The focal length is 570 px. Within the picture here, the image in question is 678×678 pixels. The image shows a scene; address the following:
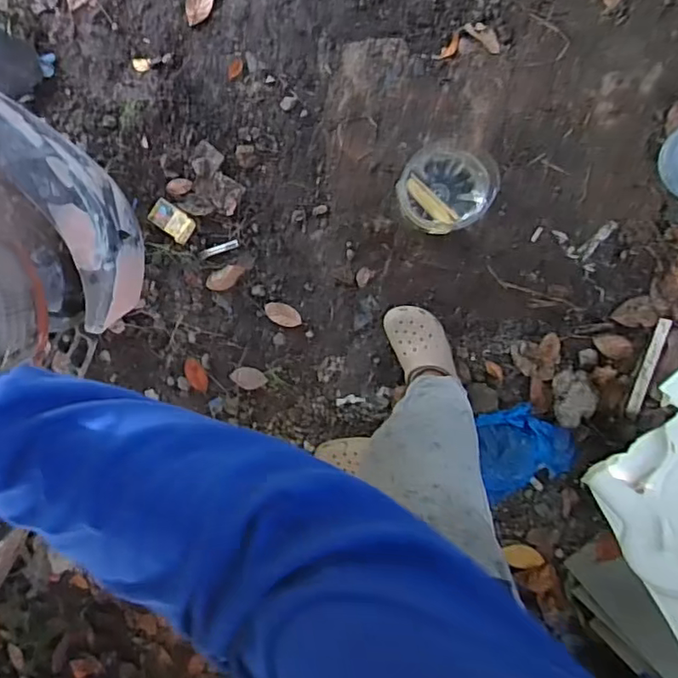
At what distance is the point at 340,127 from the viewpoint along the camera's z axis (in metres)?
1.259

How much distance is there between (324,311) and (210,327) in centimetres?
27.4

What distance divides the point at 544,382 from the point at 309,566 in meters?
1.109

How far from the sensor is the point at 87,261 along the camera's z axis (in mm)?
726

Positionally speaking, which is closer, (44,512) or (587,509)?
(44,512)

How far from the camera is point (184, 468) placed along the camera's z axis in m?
0.321

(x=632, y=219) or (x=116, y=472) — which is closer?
(x=116, y=472)

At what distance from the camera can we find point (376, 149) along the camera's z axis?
4.153 ft

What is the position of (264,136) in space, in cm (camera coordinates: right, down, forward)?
(-17.5, -46.1, 127.0)

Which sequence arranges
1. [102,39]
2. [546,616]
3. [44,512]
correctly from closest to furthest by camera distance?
[44,512], [102,39], [546,616]

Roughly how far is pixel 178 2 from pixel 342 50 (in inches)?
15.47

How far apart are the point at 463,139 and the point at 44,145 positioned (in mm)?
873

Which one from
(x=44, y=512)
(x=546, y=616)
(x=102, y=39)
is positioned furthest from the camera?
(x=546, y=616)

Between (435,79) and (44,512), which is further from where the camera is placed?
(435,79)

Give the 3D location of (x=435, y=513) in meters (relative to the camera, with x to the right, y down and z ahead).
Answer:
(0.097, 0.185, 0.640)

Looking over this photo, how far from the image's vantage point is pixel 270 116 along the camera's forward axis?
125.9 centimetres

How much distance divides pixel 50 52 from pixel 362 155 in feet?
2.511

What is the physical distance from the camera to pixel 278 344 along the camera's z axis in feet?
4.404

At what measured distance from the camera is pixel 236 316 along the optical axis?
1339 millimetres

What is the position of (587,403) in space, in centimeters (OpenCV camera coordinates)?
(50.5, 13.1, 127.7)

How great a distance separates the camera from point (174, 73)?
1258mm

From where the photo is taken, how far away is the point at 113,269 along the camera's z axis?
0.746 meters

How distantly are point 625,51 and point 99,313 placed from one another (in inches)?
45.91
